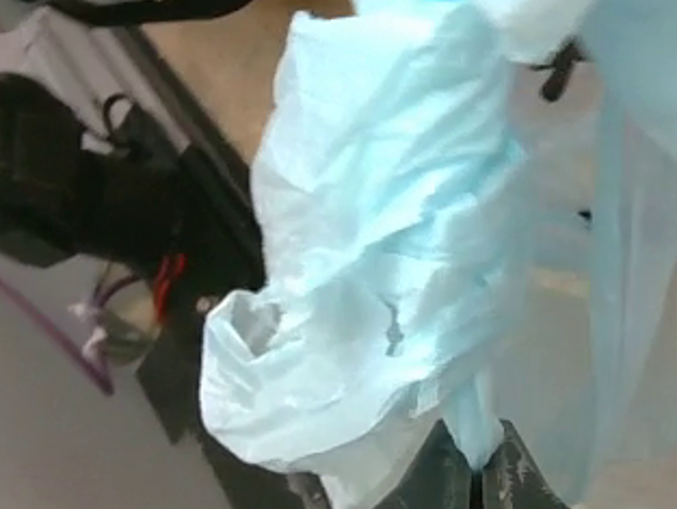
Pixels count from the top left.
ok so the surface at [342, 397] and the surface at [226, 92], which one is further away from the camera in this shot
Answer:
Looks like the surface at [226, 92].
ok so the surface at [202, 133] and the surface at [483, 128], which one is further away from the camera in this shot
Answer:
Looks like the surface at [202, 133].
ok so the surface at [141, 198] and the surface at [472, 406], which one is further away from the camera in this shot
Answer:
Looks like the surface at [141, 198].
Could you estimate how far the surface at [178, 410] is from the camera?
Answer:
Approximately 52.8 cm.
